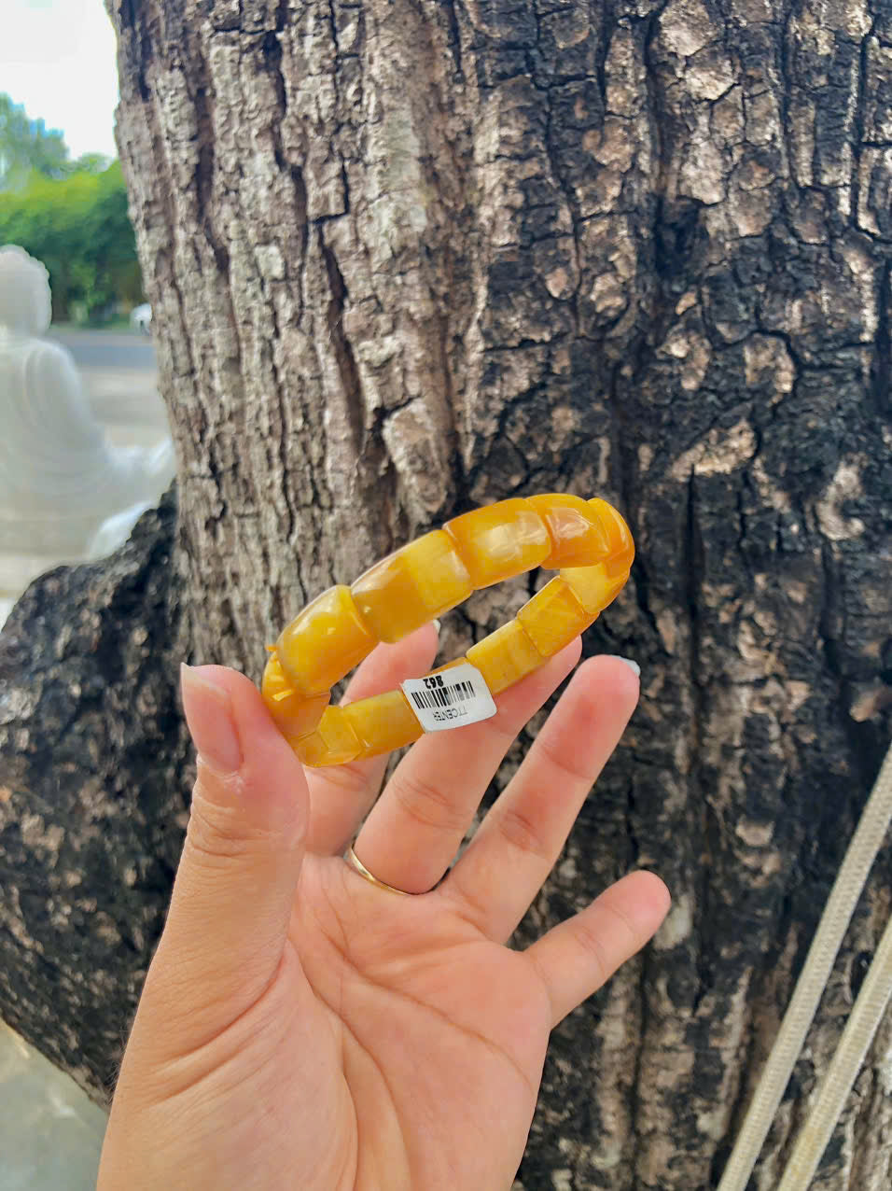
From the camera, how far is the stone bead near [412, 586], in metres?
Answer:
Around 0.173 m
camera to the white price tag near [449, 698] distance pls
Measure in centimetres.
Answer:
Around 19.7 cm
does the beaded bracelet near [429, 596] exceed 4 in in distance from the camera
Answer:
Yes
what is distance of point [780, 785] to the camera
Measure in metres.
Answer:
Around 0.242 m
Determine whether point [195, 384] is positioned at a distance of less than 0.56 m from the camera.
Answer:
Yes
